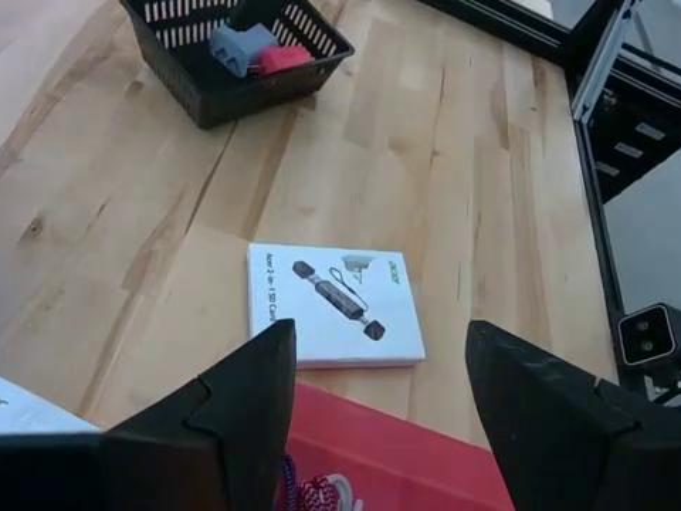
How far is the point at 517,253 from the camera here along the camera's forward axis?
412 millimetres

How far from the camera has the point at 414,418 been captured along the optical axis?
11.83 inches

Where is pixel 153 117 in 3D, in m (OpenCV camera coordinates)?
(-0.144, -0.107, 0.355)

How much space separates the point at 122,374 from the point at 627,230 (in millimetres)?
2142

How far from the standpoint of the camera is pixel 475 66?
556 millimetres

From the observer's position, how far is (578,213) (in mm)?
475

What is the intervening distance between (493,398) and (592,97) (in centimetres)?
60.5

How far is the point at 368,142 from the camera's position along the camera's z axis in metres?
0.423

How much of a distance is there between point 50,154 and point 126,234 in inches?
3.16

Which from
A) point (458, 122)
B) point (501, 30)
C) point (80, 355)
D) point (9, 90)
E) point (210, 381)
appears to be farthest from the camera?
point (501, 30)

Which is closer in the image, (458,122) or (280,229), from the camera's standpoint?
(280,229)

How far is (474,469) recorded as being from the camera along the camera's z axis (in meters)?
0.296

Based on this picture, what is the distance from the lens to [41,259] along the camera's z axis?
27.3 centimetres

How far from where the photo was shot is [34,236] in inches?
10.97

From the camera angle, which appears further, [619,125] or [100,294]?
[619,125]

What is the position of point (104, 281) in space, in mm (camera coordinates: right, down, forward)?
(-144, 16, 279)

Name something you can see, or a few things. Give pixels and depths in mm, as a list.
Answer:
- pink cube [284, 57]: 387 mm

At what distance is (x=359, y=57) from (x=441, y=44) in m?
0.132
